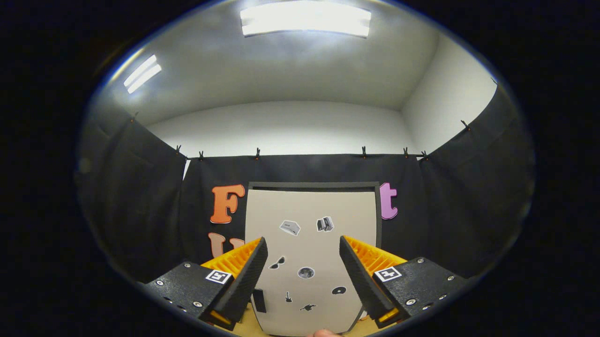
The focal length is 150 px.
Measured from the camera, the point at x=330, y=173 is 101 cm away.
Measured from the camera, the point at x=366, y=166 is 101 cm away.
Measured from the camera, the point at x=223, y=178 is 108 cm away.
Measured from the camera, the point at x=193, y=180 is 107 cm away.
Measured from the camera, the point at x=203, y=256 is 84 cm away.
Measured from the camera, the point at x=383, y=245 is 77 cm away.
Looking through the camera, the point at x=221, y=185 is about 105 cm away.
